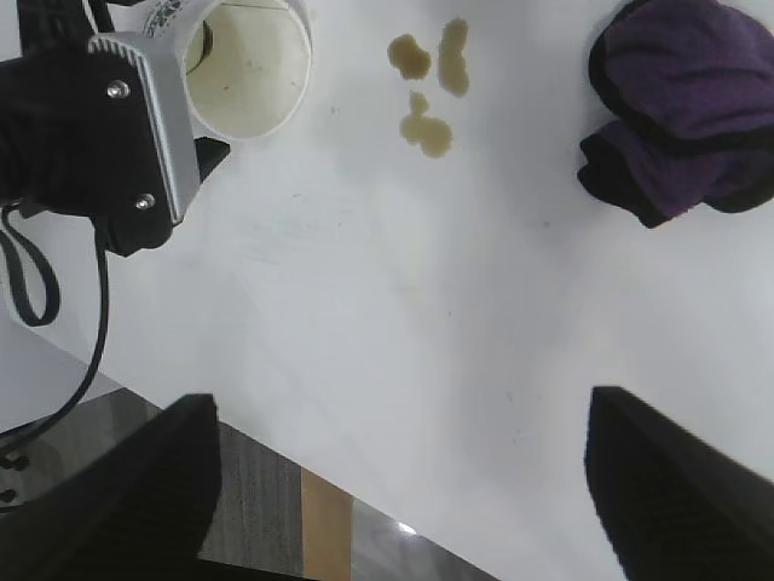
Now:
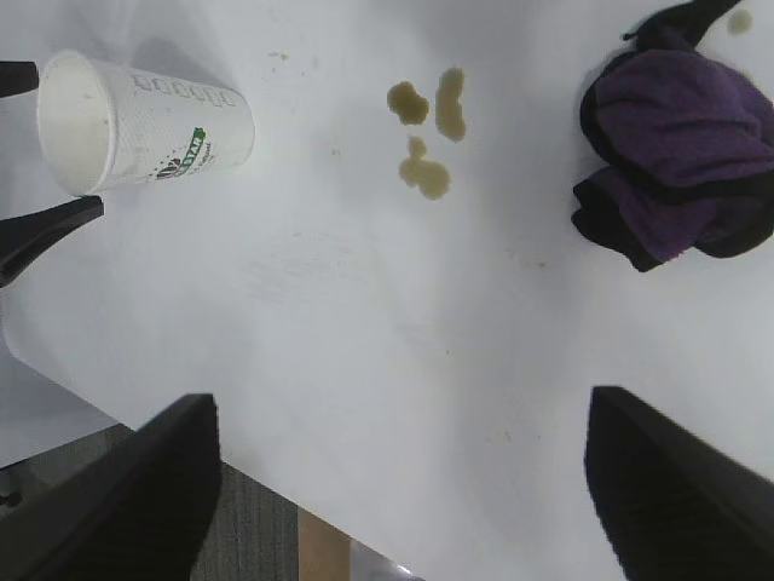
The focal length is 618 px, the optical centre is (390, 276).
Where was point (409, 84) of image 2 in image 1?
[410, 36]
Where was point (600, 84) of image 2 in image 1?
[610, 33]
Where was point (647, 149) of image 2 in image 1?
[658, 100]
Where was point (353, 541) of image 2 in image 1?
[356, 500]
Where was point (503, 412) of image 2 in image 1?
[505, 372]
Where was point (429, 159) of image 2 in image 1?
[431, 115]
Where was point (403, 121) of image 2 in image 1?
[404, 76]
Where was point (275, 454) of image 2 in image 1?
[277, 416]
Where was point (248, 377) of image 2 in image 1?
[249, 340]
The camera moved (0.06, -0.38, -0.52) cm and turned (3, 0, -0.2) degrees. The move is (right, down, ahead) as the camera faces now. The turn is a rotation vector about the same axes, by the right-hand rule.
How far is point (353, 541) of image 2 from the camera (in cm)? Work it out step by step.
Same point in image 1: (356, 500)
Lens distortion: small
Corrected for the turn = (356, 500) rotated by (-3, 0, 0.2) degrees = (354, 537)
Disparity in y = 537 - 541 = -4 px, too small to triangulate
Estimated depth ≈ 45.1 cm
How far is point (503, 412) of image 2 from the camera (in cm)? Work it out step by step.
Same point in image 1: (505, 372)
Lens distortion: small
Corrected for the turn = (505, 372) rotated by (-3, 0, 0.2) degrees = (506, 406)
Disparity in y = 406 - 412 = -6 px, too small to triangulate
Estimated depth ≈ 35.7 cm
